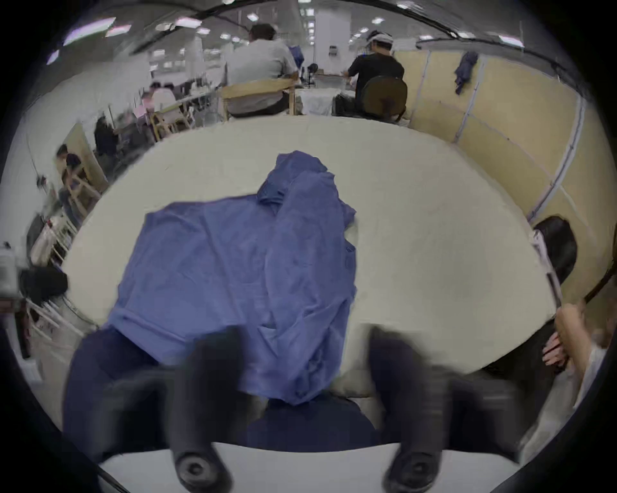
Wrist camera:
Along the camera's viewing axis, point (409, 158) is 54.4 cm out.
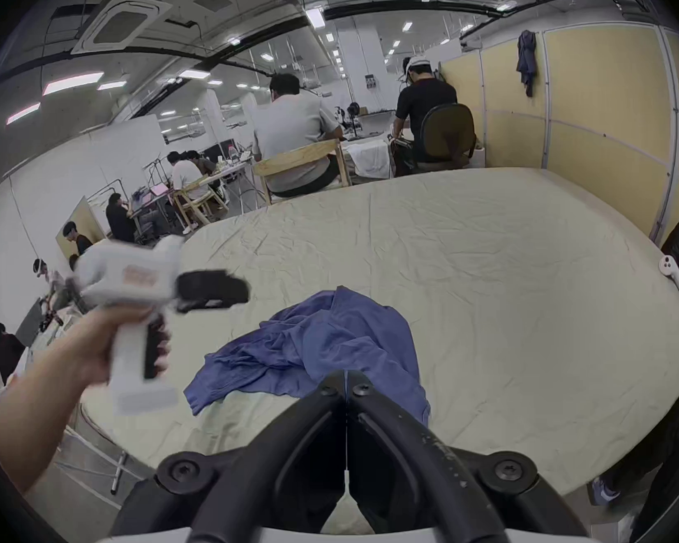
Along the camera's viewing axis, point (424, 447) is 5.4 cm out.
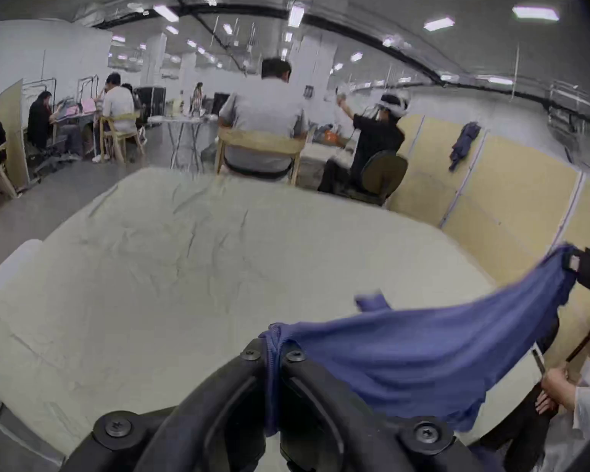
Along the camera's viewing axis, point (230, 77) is 530.1 cm out.
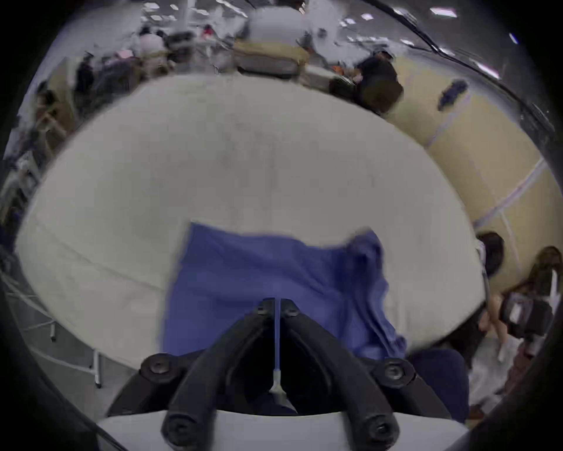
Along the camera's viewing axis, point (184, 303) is 16.1 cm out.
